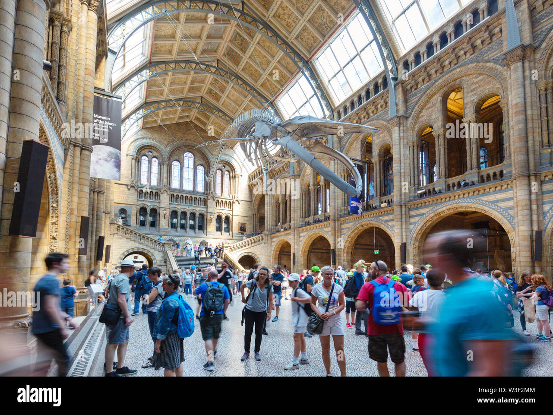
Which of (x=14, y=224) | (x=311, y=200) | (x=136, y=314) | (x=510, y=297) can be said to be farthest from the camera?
(x=311, y=200)

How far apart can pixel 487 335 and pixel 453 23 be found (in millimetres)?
17951

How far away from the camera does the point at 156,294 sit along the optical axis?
503cm

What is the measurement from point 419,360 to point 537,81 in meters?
11.9

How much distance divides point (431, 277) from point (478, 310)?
1101 millimetres

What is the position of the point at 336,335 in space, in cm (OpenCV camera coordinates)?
(77, 164, 437)

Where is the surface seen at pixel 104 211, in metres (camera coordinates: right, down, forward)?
(-11.08, 0.25, 21.96)

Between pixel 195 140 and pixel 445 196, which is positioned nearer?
pixel 445 196

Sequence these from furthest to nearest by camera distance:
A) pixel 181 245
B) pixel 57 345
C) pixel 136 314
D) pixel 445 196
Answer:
pixel 181 245, pixel 445 196, pixel 136 314, pixel 57 345

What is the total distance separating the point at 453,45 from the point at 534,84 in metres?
4.44

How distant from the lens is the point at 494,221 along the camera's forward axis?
19.0 metres

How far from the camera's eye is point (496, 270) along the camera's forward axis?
25.3 ft

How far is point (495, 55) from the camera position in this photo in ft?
44.9

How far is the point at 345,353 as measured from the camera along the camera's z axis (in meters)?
5.86

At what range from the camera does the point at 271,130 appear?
35.8ft

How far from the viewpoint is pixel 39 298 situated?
3184mm

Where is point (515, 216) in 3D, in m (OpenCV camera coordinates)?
(8.58, 0.32, 12.27)

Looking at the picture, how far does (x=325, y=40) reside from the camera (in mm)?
21204

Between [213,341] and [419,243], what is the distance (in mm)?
13941

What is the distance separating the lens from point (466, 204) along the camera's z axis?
14.3 metres

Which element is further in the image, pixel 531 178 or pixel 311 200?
pixel 311 200

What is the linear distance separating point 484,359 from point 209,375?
3.90 m

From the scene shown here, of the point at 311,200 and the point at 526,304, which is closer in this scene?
the point at 526,304
